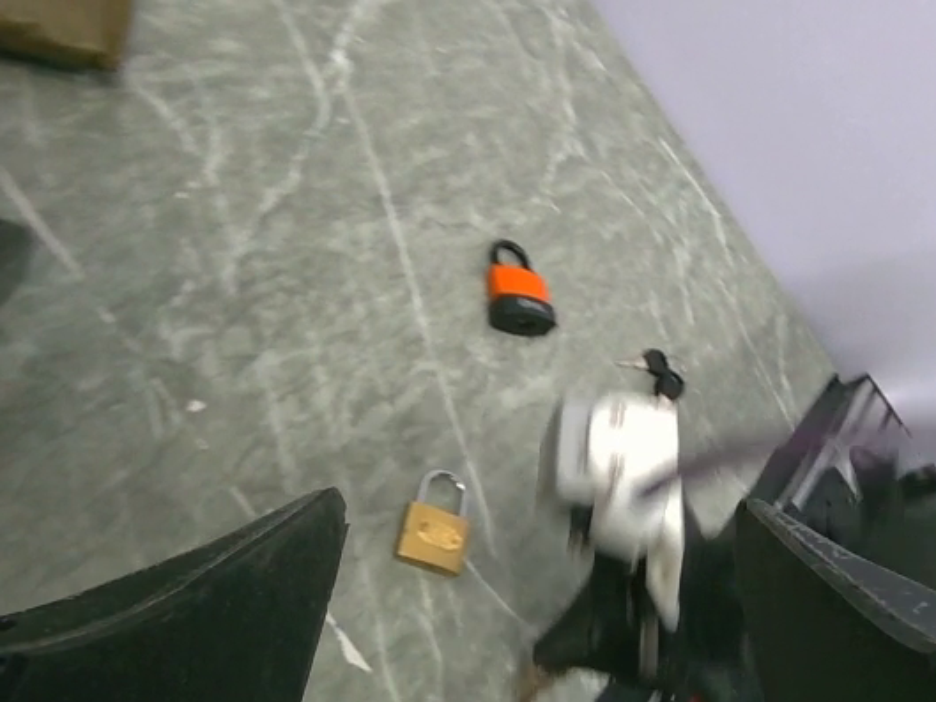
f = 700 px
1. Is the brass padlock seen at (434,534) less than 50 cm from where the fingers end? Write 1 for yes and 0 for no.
1
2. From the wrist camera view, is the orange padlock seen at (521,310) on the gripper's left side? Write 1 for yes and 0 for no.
1
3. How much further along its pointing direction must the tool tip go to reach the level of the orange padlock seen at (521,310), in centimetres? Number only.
26.8
